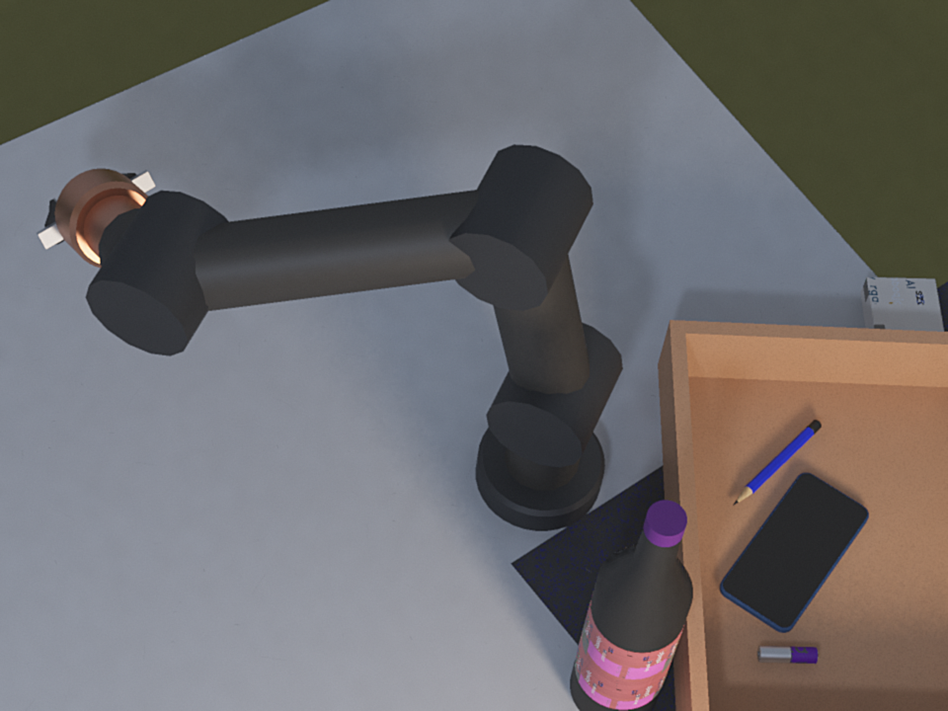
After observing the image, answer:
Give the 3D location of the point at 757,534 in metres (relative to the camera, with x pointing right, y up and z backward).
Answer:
(0.252, -0.159, -1.882)

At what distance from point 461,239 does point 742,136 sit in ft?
2.089

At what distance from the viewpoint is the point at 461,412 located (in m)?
1.942

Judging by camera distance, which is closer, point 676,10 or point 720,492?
point 720,492

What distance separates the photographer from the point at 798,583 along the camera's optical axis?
73.18 inches

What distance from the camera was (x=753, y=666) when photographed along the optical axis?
1821 mm

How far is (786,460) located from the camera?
6.328ft

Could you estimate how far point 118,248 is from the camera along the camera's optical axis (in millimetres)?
1608

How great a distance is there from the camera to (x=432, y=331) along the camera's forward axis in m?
1.987

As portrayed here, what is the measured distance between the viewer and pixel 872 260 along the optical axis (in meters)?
3.162

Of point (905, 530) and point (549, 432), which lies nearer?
point (549, 432)

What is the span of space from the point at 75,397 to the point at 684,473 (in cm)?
55.3

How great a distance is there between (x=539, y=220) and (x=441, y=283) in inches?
17.37

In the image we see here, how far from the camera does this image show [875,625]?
1.851m

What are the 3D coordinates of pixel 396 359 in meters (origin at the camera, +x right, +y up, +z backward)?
(-0.072, -0.004, -1.967)

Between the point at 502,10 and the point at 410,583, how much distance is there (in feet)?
2.204
